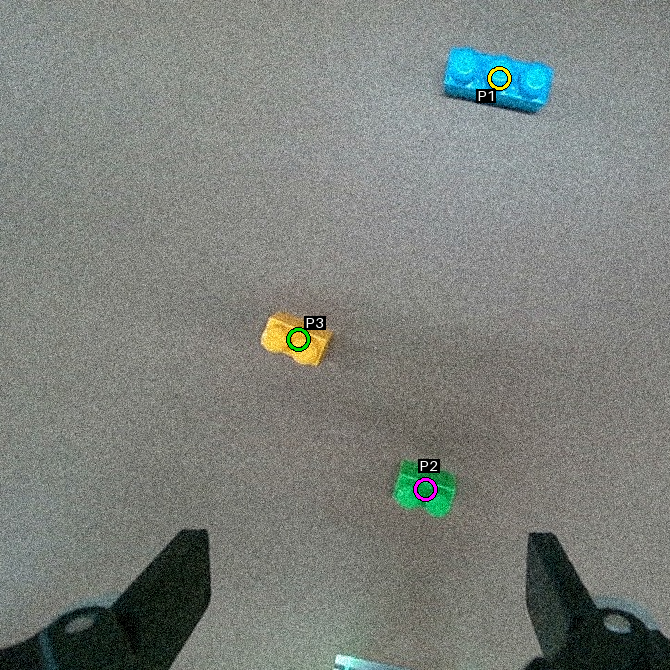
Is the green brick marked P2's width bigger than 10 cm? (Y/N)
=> N
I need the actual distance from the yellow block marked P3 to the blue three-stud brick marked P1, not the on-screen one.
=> 30.5 cm
